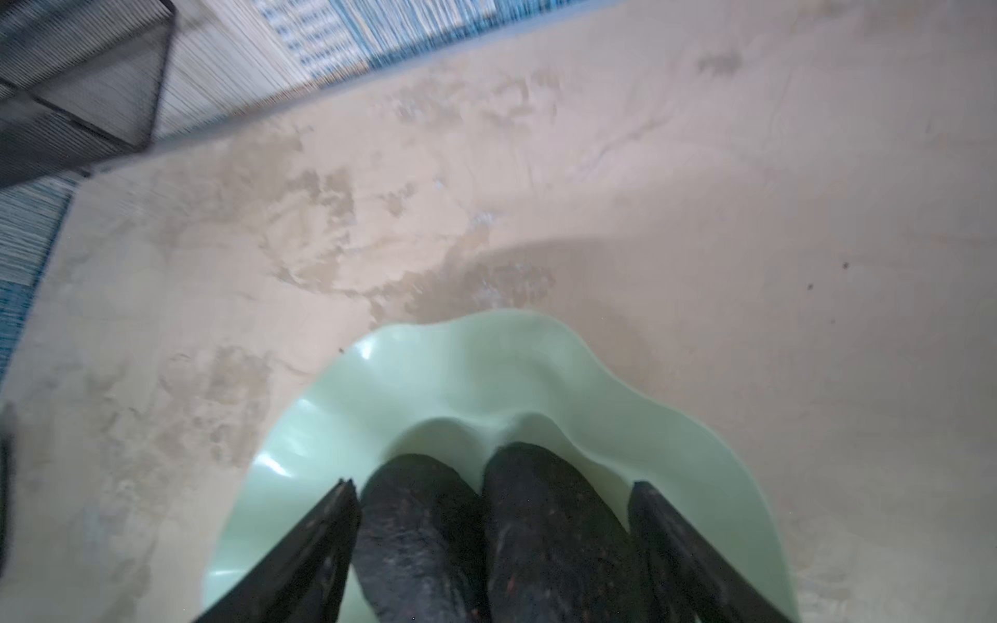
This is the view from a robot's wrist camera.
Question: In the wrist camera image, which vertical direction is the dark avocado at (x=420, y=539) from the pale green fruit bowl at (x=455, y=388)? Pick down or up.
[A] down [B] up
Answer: [A] down

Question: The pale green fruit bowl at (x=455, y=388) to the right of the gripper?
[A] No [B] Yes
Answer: [A] No

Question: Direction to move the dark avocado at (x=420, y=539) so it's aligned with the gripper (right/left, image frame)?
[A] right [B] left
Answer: [A] right

